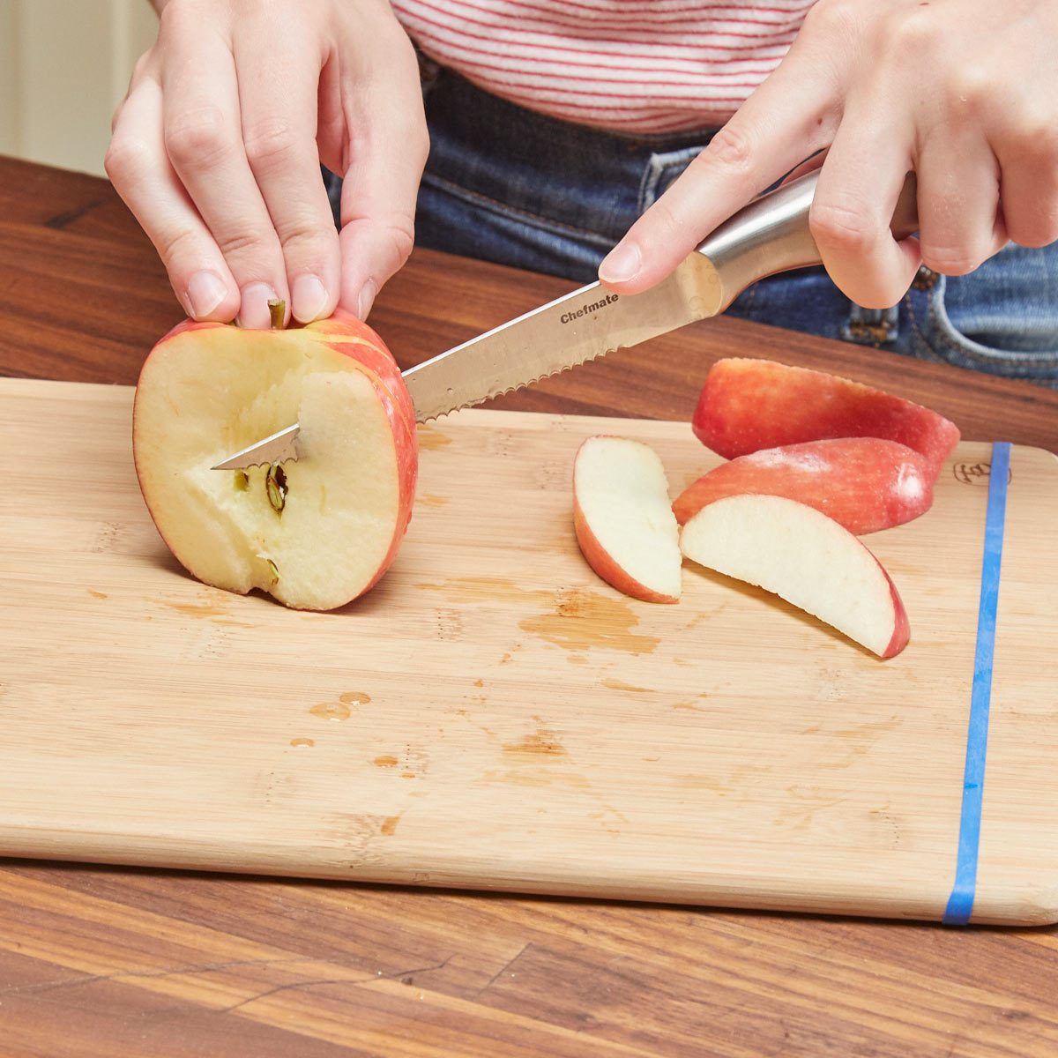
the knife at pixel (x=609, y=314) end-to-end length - 211 millimeters
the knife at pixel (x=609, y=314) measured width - 20 millimeters
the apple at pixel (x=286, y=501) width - 79 millimeters
